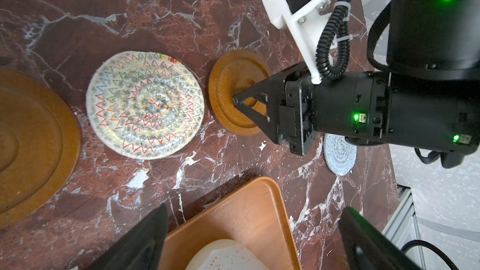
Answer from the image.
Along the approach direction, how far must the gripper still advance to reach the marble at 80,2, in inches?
5.4 inches
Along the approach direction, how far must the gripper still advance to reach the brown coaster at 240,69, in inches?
7.5 inches
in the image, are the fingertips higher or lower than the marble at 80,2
lower
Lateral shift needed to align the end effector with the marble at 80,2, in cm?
15.7 centimetres left
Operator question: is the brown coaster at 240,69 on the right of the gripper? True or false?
false
